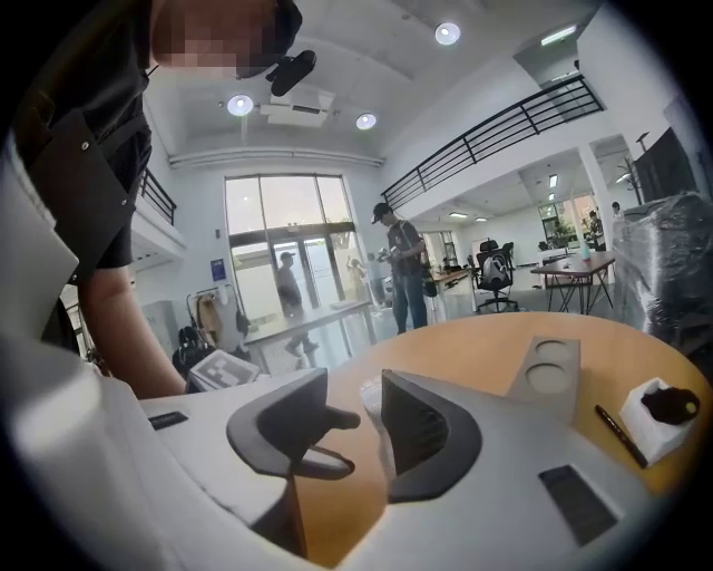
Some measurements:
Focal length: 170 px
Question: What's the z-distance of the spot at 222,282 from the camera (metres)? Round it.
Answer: 4.1 m

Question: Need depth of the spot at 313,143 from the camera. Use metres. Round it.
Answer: 5.4 m

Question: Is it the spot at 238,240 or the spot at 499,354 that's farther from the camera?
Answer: the spot at 238,240

